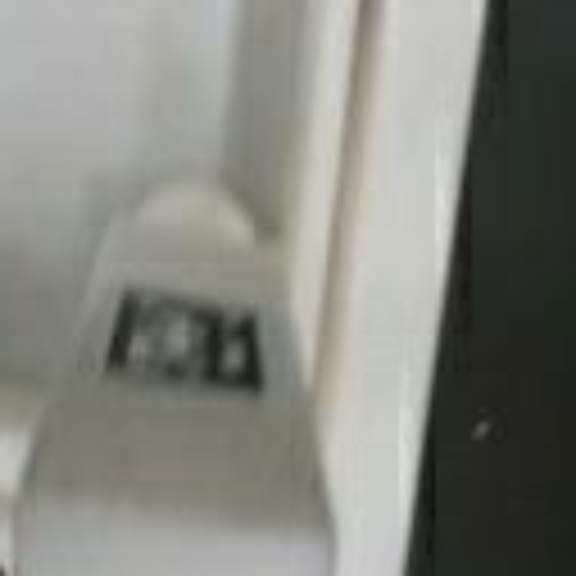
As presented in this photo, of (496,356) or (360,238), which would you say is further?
(496,356)

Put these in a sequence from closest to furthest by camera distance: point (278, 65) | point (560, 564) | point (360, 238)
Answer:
point (360, 238) → point (278, 65) → point (560, 564)

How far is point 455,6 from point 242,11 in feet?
0.163

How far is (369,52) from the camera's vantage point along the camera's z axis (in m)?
0.147

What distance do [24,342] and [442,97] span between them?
0.099 m

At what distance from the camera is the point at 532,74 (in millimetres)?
185

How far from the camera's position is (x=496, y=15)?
0.182 metres

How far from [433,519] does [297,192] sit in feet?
0.220

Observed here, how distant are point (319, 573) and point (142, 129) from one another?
0.096m

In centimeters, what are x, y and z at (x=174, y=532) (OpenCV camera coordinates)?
(-1.3, 1.6, 8.5)

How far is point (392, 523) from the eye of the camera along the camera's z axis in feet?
0.513

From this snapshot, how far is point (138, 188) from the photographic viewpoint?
168 millimetres

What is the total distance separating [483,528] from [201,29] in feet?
0.340

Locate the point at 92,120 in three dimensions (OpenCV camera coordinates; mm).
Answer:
(-45, -22, 164)

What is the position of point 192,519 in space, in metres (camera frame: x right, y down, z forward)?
(-0.011, 0.015, 0.085)

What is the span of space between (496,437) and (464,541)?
0.018 meters

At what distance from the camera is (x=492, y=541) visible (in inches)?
7.65

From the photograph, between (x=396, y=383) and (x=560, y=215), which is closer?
(x=396, y=383)

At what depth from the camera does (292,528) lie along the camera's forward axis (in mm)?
88

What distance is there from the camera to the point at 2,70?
0.160 metres

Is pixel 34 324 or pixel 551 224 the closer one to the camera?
pixel 34 324

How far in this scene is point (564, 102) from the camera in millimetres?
188

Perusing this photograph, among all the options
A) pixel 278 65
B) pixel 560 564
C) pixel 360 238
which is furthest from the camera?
pixel 560 564
